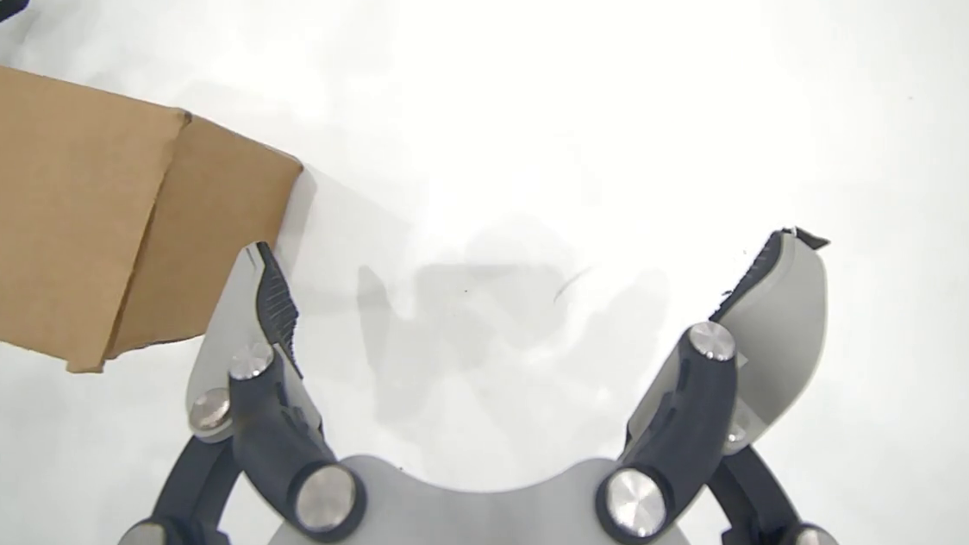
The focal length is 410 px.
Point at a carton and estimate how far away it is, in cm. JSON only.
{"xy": [90, 208], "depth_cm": 11.9}
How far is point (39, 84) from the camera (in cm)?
11.9
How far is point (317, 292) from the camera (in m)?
0.195
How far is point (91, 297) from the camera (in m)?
0.117
